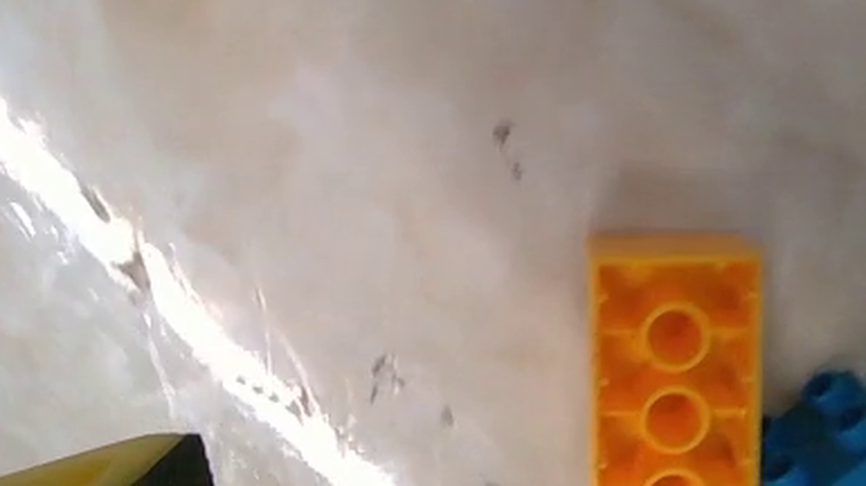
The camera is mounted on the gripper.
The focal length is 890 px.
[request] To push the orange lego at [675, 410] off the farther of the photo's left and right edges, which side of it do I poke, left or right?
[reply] right
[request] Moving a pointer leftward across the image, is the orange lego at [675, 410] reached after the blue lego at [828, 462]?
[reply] yes
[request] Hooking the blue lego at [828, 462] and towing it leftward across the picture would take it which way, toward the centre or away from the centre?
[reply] toward the centre
